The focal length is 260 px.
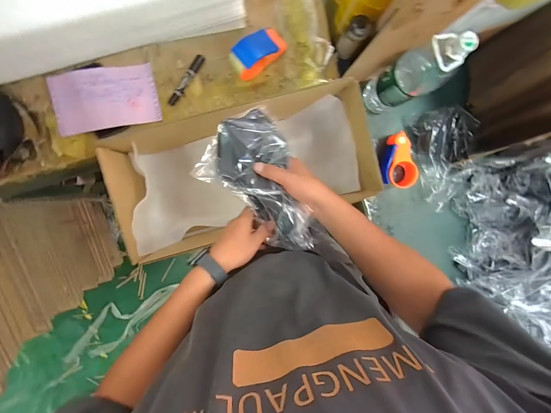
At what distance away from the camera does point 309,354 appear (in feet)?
0.788

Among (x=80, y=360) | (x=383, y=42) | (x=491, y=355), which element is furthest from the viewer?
(x=80, y=360)

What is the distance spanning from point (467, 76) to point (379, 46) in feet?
1.341

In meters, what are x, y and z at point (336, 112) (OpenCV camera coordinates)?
(0.160, -0.245, 0.687)

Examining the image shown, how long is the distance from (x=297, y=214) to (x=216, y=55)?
0.461m

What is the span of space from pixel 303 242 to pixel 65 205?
1.157 metres

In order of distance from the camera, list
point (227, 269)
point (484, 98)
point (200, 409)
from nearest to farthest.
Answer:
point (200, 409)
point (227, 269)
point (484, 98)

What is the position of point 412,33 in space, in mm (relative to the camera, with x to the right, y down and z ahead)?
(264, -333, 508)

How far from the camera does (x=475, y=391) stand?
0.195 metres

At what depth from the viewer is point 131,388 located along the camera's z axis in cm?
35.4

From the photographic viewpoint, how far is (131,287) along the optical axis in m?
1.474

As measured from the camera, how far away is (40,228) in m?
0.988

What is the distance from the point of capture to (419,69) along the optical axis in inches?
25.79

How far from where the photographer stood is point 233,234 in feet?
1.495

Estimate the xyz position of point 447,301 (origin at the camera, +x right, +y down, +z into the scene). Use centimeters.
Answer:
(23.1, 12.7, 35.5)

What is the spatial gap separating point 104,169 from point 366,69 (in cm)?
64.0

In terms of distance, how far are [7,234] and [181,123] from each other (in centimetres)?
76.3

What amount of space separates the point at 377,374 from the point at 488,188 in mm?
765

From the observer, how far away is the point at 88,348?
146.3 centimetres

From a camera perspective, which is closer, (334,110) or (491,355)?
(491,355)

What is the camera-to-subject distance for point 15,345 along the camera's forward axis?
780 mm

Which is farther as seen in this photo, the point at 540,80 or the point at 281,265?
the point at 540,80

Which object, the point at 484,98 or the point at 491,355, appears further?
the point at 484,98
